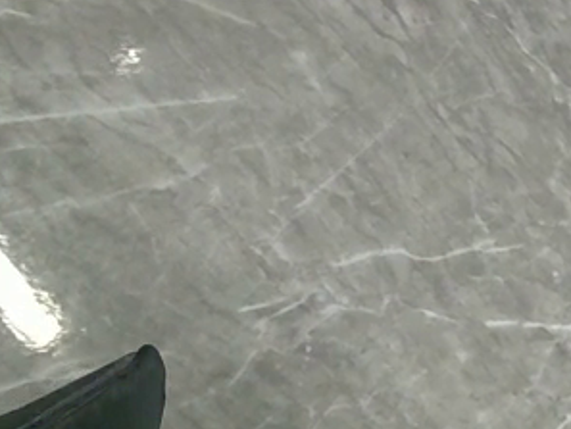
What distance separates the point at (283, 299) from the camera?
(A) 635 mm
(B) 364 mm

B

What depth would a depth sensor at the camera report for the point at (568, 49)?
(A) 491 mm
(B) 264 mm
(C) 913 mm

A

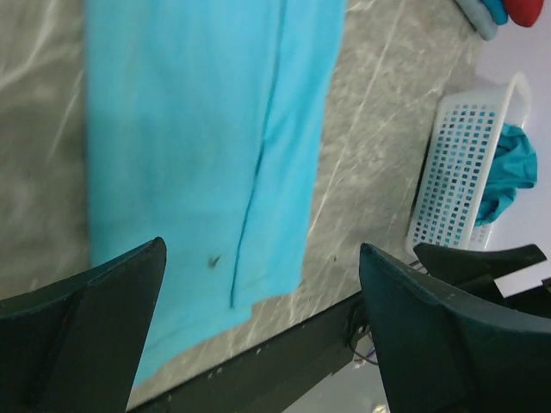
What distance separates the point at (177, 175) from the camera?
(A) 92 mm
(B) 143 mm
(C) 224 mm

C

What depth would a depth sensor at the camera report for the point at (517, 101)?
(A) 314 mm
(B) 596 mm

B

